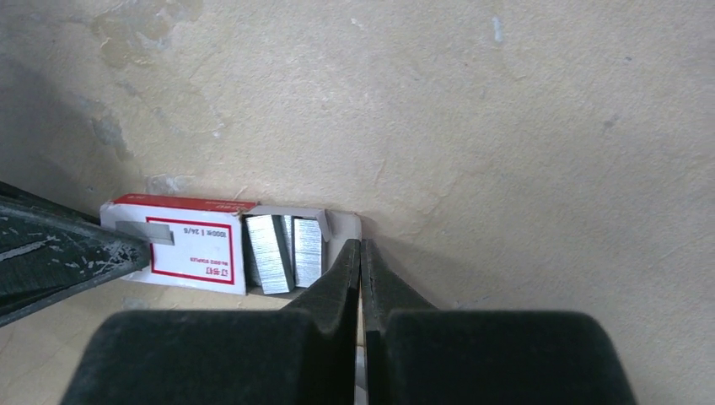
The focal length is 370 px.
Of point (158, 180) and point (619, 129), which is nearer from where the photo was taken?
point (619, 129)

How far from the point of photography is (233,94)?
0.16 metres

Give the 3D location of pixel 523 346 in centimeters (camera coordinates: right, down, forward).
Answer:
(1.4, 1.2, 3.2)

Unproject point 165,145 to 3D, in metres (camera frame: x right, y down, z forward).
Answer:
(-0.092, -0.029, 0.168)

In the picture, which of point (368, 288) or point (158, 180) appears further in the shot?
point (158, 180)

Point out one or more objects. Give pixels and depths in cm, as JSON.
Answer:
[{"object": "pale-grey inner tray", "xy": [339, 221], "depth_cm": 15.8}]

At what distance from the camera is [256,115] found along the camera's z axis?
157 mm

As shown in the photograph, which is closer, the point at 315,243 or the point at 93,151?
the point at 315,243

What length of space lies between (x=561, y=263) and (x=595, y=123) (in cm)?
5.5

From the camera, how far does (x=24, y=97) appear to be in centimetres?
17.8

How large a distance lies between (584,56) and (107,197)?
21.8 cm

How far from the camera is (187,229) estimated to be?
0.16m

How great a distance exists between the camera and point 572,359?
3.1cm

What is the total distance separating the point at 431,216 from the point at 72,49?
18.1 cm

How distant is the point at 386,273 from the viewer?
10.3 cm

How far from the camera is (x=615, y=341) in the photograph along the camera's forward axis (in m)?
0.15

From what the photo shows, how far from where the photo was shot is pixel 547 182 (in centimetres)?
14.0

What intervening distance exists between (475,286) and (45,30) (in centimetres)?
22.8
